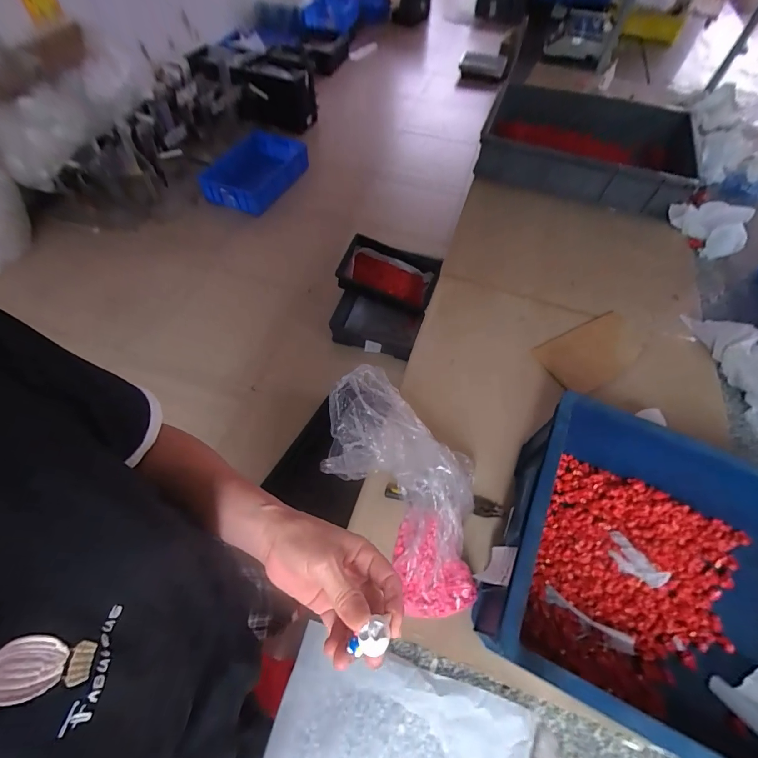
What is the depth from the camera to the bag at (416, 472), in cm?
54.4
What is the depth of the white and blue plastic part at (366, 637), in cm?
24.9
